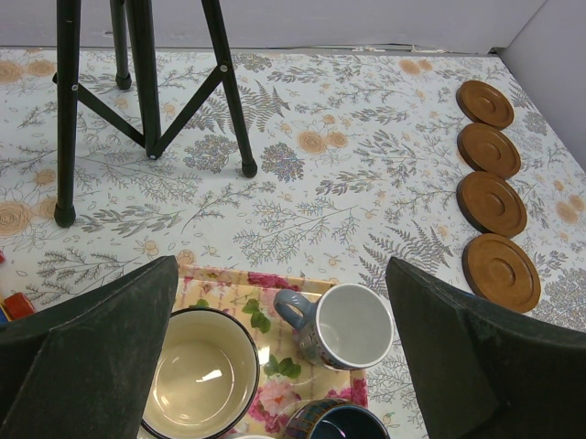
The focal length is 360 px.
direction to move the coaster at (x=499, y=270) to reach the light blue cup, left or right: left
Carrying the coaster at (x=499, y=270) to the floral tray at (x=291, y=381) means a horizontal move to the left in the frame.
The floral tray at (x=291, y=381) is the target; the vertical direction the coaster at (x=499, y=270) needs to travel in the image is down.
